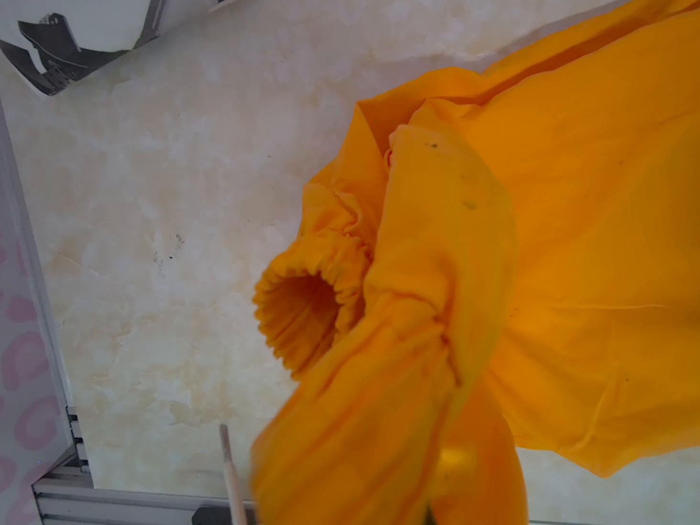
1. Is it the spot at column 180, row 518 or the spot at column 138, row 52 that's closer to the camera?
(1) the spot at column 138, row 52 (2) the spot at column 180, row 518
1
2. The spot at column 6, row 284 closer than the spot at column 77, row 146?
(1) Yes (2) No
2
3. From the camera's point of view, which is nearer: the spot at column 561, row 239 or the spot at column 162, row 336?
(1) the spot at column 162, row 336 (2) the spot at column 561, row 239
2
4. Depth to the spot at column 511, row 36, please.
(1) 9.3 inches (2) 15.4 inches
1
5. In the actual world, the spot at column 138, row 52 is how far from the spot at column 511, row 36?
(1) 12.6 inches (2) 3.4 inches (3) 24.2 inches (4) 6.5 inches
1
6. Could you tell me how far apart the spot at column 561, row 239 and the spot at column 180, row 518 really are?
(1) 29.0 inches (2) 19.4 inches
2
